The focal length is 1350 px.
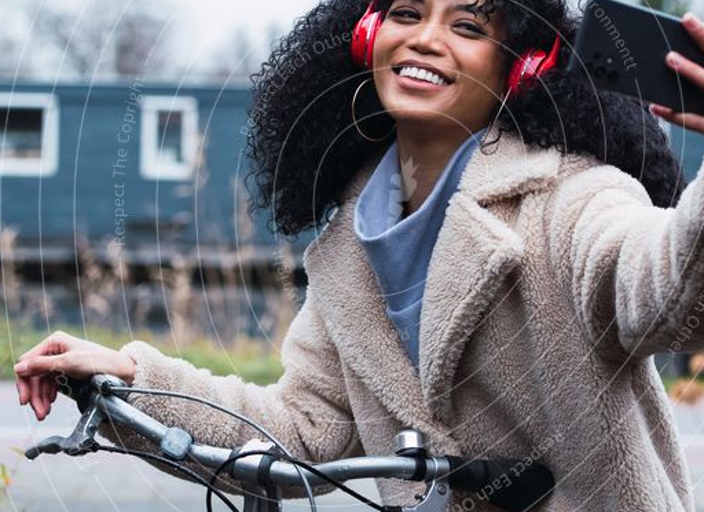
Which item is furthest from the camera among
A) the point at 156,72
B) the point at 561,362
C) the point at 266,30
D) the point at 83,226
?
the point at 83,226

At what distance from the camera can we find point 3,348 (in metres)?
2.64

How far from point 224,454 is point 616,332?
0.42 meters

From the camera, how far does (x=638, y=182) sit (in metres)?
1.44

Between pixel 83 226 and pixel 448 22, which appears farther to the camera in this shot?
pixel 83 226

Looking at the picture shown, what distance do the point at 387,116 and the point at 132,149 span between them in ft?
19.7

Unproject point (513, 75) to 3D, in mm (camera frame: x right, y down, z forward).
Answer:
(175, -196, 1456)

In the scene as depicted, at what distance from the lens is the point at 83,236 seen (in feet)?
21.4

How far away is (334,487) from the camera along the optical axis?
1.47m

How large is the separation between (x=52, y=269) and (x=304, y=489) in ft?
20.8

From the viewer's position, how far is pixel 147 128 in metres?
6.06

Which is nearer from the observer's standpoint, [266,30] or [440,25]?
[440,25]

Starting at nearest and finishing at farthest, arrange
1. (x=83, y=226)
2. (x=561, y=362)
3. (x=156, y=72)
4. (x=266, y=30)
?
(x=561, y=362), (x=266, y=30), (x=156, y=72), (x=83, y=226)

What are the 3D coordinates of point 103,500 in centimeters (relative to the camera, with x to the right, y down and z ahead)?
(-82, 81, 453)

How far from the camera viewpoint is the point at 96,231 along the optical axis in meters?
7.86

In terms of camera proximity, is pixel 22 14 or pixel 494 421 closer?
pixel 494 421

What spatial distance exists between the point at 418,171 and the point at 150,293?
4644mm

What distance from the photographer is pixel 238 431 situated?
1583 mm

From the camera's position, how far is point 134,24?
2.02m

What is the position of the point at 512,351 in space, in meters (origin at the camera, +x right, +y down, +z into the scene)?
(0.17, 0.10, 1.45)

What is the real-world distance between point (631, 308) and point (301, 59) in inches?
21.6

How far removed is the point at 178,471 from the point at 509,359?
0.39 m

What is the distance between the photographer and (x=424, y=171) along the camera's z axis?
1511mm
